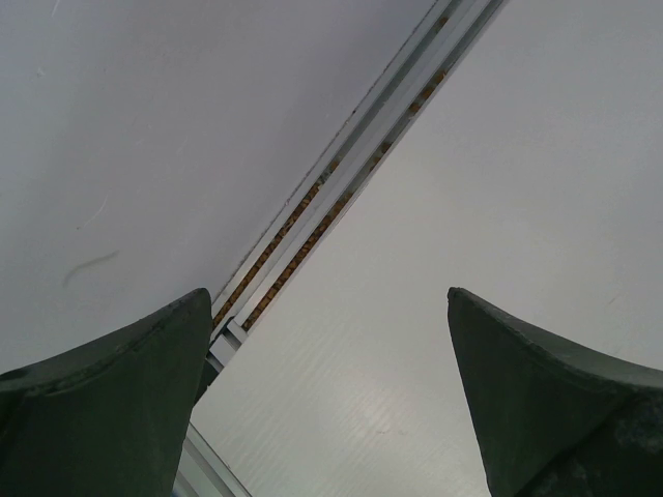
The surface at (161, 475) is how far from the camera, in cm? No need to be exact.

about 11 cm

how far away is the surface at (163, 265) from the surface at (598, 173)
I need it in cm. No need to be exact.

about 32 cm

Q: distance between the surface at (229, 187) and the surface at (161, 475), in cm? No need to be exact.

about 23 cm

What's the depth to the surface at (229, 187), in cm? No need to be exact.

about 31 cm

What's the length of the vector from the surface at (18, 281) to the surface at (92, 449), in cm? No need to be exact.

about 20 cm

